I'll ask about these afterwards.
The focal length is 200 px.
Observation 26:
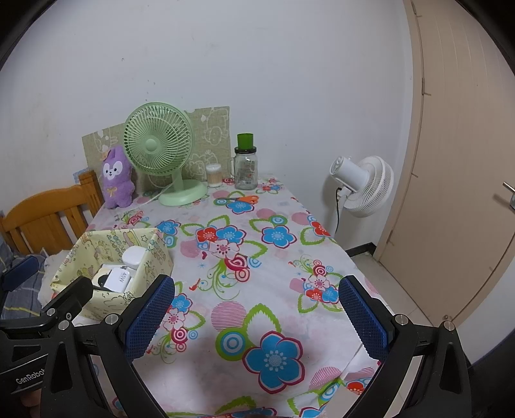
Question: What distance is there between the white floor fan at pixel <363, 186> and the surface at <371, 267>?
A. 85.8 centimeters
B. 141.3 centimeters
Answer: A

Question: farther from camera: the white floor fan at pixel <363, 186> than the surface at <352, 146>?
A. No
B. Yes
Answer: A

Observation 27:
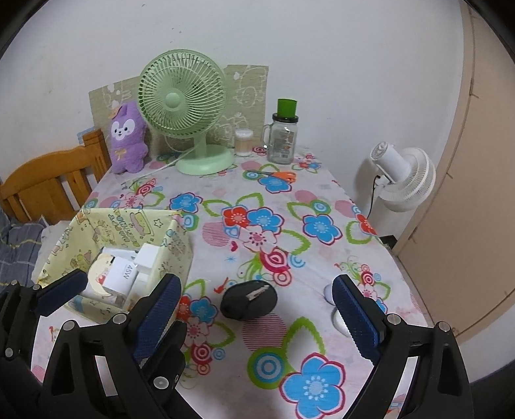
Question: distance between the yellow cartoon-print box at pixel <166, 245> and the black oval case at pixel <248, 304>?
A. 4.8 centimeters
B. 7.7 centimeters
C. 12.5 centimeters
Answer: C

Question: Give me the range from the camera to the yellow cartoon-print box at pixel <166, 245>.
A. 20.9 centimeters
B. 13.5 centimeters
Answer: A

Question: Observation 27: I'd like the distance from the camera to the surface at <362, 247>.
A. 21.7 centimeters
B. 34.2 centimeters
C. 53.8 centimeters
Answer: B

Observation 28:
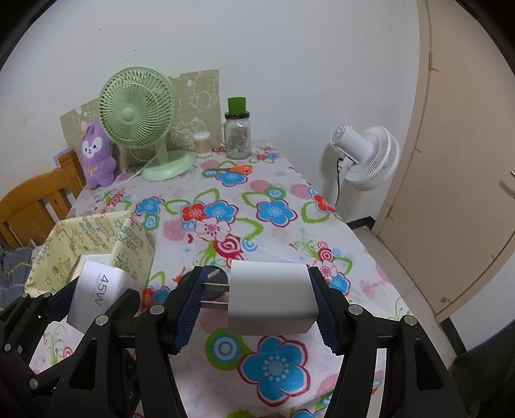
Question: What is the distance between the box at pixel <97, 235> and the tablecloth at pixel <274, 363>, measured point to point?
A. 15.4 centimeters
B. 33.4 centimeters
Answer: B

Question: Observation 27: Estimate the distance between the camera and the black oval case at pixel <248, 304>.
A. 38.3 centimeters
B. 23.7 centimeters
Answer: B

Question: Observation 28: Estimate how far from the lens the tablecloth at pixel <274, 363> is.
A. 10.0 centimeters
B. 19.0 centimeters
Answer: B

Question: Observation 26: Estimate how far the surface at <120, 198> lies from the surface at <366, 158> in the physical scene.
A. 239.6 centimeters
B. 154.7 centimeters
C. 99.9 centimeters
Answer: C

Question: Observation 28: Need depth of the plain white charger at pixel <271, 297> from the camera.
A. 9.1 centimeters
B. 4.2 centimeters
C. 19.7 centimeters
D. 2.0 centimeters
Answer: A

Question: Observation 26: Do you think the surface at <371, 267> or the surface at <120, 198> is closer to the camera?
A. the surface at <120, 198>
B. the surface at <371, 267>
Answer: A

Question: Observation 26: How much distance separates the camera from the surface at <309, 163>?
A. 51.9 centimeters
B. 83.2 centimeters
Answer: B

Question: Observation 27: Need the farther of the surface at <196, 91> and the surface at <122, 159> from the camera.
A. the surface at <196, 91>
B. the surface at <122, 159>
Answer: B

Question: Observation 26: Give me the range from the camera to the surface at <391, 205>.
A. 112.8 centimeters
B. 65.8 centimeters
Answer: A

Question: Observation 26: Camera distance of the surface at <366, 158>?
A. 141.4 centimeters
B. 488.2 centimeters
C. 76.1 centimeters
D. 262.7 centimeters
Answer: C

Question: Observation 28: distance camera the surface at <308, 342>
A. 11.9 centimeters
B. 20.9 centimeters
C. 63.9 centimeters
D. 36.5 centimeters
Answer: B

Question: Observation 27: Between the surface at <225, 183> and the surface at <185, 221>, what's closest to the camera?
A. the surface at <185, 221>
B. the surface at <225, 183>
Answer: A

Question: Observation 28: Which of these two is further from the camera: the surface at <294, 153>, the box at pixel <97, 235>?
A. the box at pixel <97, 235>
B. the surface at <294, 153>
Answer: B

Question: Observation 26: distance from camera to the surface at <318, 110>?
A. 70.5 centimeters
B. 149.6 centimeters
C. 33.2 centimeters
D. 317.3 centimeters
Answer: A

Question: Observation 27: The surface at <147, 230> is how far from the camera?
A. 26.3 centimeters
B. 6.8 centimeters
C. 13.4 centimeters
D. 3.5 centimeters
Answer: A

